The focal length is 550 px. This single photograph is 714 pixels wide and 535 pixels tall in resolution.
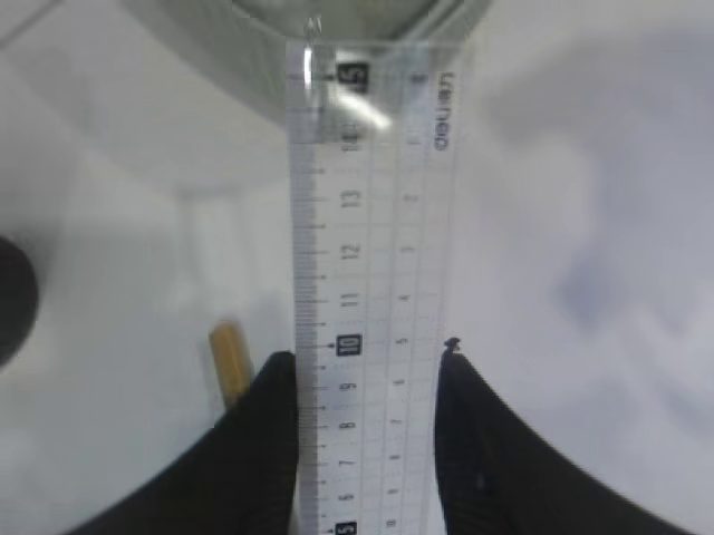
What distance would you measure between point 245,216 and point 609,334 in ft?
0.650

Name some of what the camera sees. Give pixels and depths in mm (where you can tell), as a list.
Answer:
- clear ruler (375, 223)
- gold glue pen (230, 359): 263 mm

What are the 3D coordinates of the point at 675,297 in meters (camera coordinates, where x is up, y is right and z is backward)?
(-0.025, 0.164, -0.286)

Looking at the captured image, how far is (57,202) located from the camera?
298mm

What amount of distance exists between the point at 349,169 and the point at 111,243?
0.231 metres

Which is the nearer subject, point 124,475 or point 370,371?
point 370,371

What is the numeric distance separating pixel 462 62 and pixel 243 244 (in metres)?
0.167

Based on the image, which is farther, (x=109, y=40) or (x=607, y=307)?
(x=109, y=40)

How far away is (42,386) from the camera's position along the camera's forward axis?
0.269 meters

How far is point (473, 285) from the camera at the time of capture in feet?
0.939

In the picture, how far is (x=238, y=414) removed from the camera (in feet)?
0.299

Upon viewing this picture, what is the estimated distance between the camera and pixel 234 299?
11.14 inches

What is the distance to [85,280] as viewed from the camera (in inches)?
11.23

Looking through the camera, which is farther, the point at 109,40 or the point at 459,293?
the point at 109,40

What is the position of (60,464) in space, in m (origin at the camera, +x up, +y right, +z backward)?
(-0.101, -0.139, -0.259)

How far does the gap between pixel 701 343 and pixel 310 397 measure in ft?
0.811

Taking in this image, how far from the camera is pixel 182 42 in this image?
1.077ft

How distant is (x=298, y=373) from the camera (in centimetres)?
10.9
